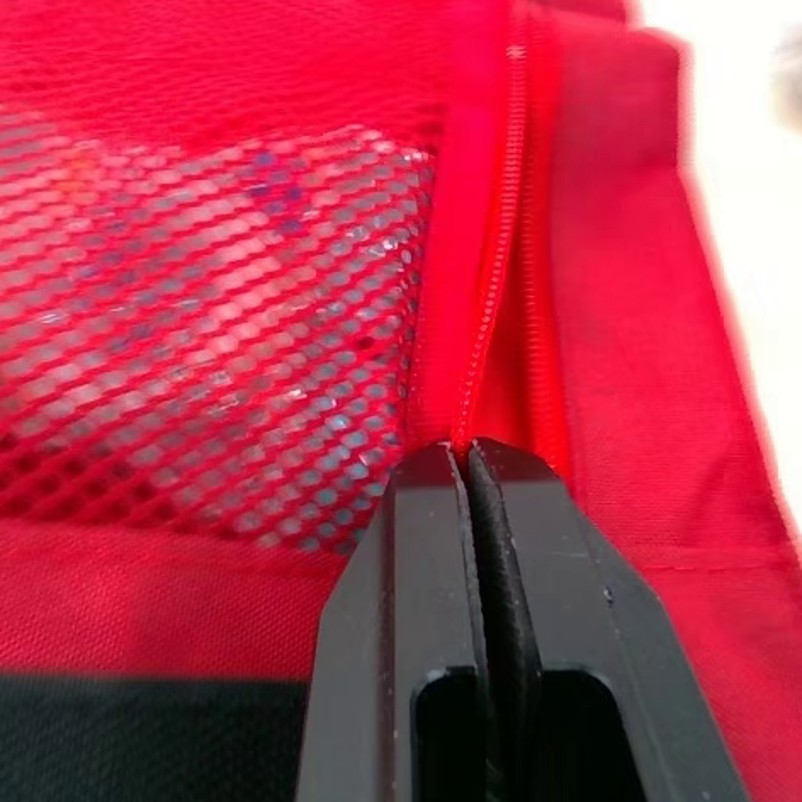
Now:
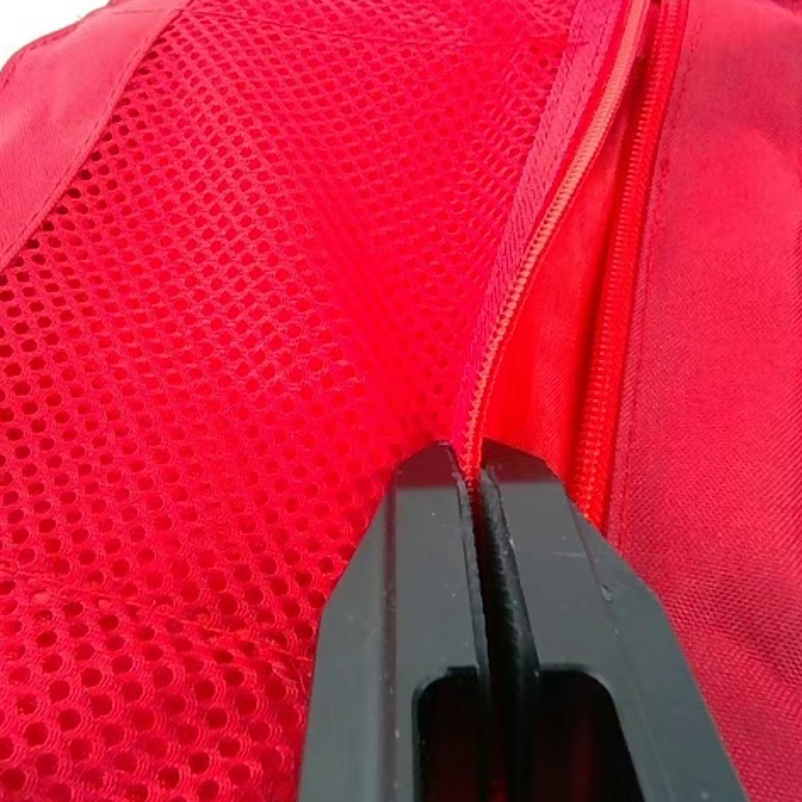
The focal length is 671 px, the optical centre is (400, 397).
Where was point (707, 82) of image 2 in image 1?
out of view
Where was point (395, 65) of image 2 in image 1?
out of view
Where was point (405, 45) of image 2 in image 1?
out of view
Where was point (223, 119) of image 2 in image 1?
out of view
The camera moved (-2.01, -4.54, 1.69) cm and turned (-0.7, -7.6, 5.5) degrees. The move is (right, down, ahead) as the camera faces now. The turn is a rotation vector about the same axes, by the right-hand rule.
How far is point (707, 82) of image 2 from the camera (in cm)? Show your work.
In image 1: out of view, so can't triangulate
Depth by eye ≈ 13.4 cm
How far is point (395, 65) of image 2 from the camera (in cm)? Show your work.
In image 1: out of view, so can't triangulate
Depth by eye ≈ 14.6 cm
